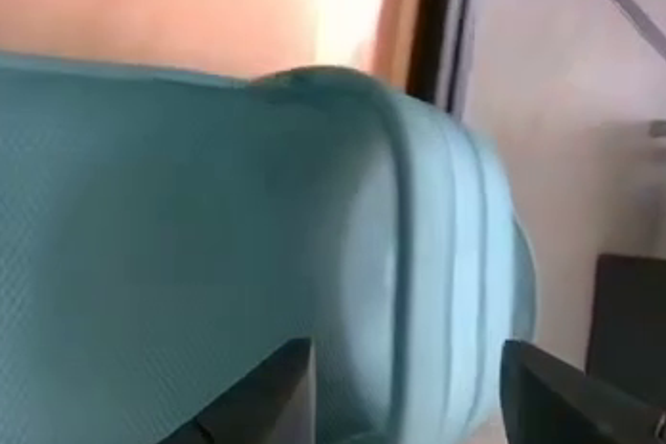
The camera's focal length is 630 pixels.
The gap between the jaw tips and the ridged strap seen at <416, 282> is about 0.035 m.
